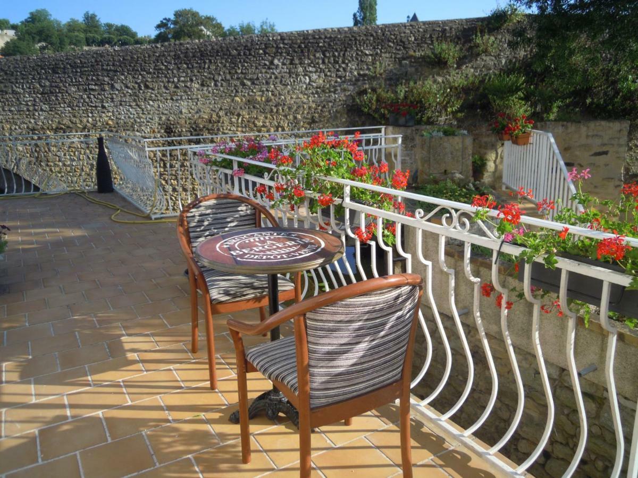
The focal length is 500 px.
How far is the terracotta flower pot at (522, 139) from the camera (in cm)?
696.9
